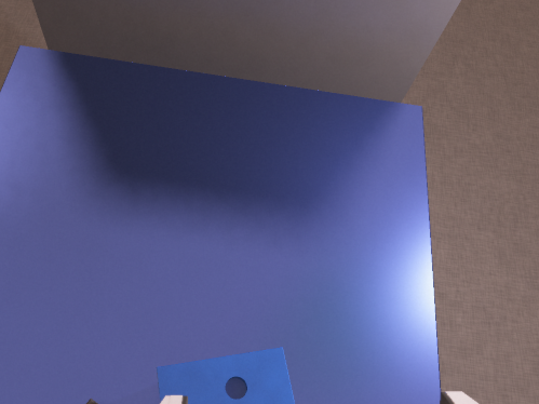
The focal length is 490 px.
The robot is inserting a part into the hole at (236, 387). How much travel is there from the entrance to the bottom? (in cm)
0.8 cm
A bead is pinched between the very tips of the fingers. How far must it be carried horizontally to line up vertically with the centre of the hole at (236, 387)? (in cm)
4.2 cm
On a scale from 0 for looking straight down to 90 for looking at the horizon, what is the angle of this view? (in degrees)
30 deg
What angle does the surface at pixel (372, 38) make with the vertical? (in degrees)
0 deg
